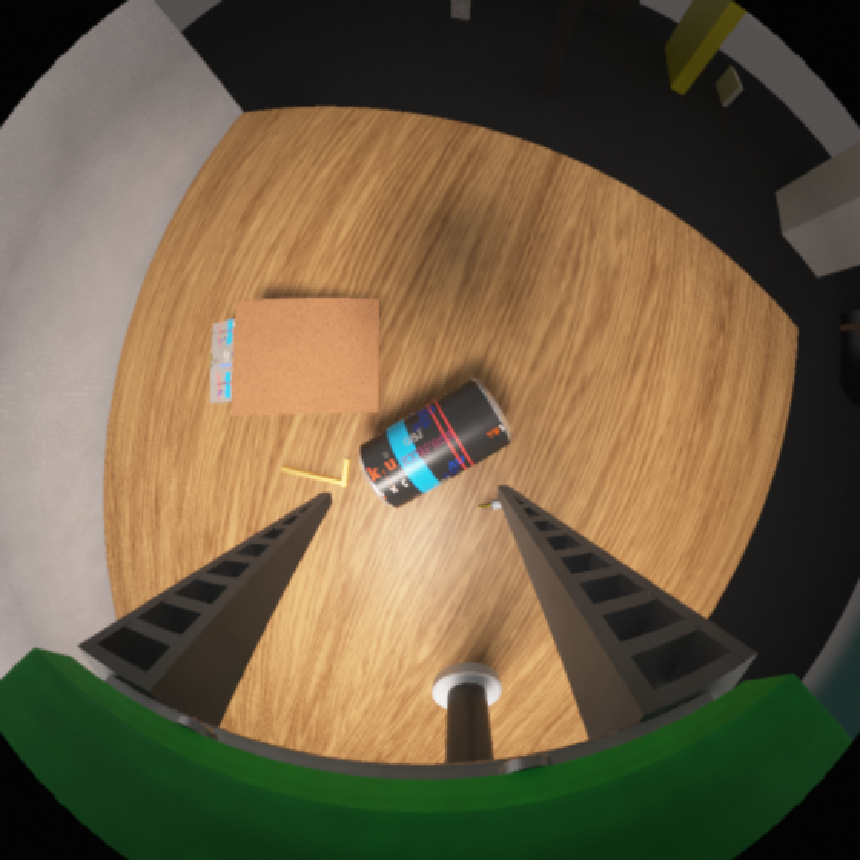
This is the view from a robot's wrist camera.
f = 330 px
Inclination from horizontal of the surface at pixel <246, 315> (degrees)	18
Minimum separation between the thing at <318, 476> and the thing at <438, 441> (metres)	0.025
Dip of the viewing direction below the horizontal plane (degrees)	85
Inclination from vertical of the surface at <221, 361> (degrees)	90
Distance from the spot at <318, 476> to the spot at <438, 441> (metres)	0.145
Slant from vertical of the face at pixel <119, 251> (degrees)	0
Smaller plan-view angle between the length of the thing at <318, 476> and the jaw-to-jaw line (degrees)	13
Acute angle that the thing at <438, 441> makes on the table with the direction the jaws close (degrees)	28
